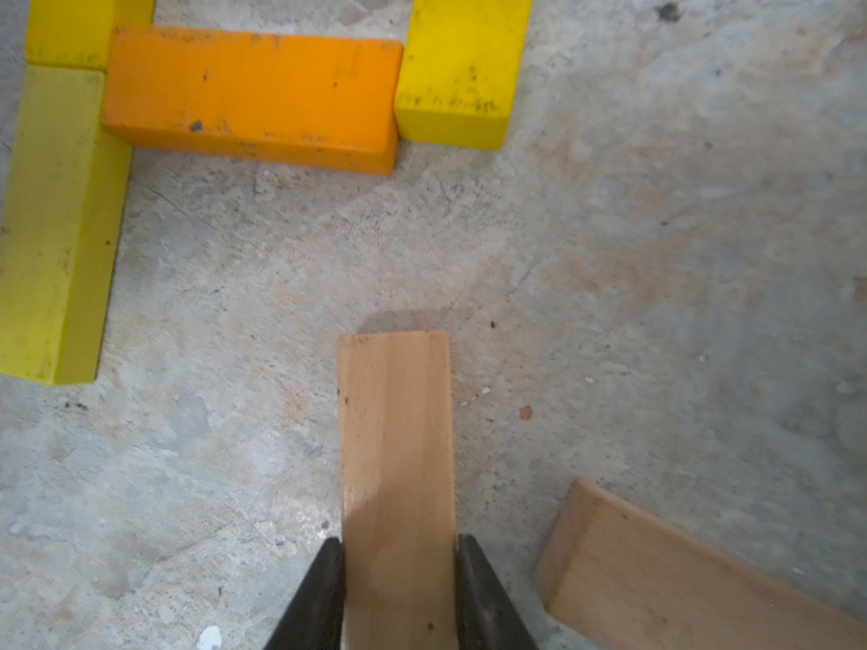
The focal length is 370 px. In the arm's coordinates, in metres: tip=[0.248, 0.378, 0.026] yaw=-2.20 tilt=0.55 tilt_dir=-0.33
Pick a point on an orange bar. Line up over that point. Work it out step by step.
Orange bar: at (251, 93)
Where the gripper would land: (396, 552)
Offset right in the image ≈ -0.041 m
Offset up in the image ≈ 0.116 m
Image right, in the arm's axes = (cos(yaw), sin(yaw)) = (cos(-2.20), sin(-2.20)) = (-0.589, -0.808)
Image up, in the arm's axes = (-sin(yaw), cos(yaw)) = (0.808, -0.589)
Move = offset right · image right + offset up · image up = -0.041 · (-0.589, -0.808) + 0.116 · (0.808, -0.589) = (0.118, -0.035) m
Goal = tip + move = (0.248, 0.378) + (0.118, -0.035) = (0.366, 0.343) m
Distance to move = √(0.118² + (-0.035)²) = 0.123 m
Already lined up (within 0.02 m)? 0.123 ≥ 0.02, so no
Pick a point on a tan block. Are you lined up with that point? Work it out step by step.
Tan block: at (395, 438)
Where the gripper would land: (396, 552)
Offset right in the image ≈ 0.000 m
Offset up in the image ≈ 0.029 m
Image right, in the arm's axes = (cos(yaw), sin(yaw)) = (cos(-2.20), sin(-2.20)) = (-0.589, -0.808)
Image up, in the arm's axes = (-sin(yaw), cos(yaw)) = (0.808, -0.589)
Move = offset right · image right + offset up · image up = 0.000 · (-0.589, -0.808) + 0.029 · (0.808, -0.589) = (0.023, -0.017) m
Goal = tip + move = (0.248, 0.378) + (0.023, -0.017) = (0.271, 0.361) m
Distance to move = √(0.023² + (-0.017)²) = 0.029 m
Lined up (within 0.02 m)? 0.029 ≥ 0.02, so no
